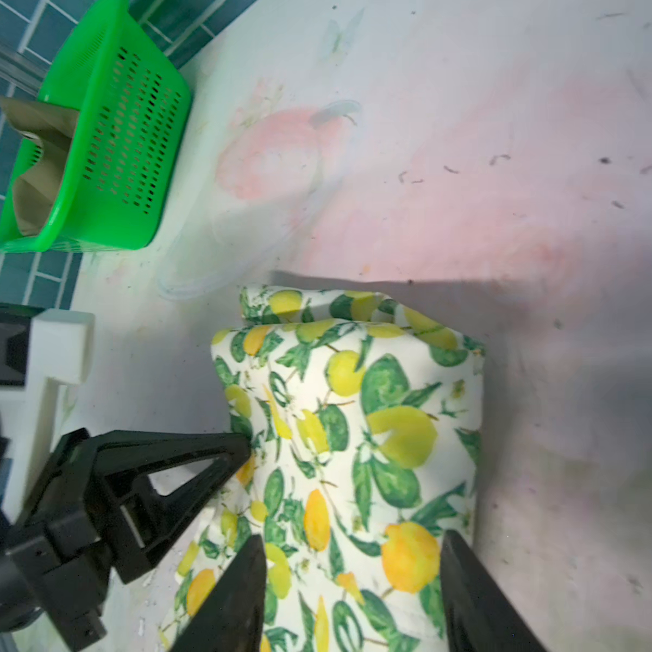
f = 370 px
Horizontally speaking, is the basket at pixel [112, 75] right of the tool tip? No.
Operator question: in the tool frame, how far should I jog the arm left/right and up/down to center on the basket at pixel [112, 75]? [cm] 22.8 left and 14.0 up
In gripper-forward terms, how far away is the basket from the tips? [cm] 35.9
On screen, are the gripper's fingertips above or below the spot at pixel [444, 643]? Above.
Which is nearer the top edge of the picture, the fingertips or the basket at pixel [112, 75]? The basket at pixel [112, 75].
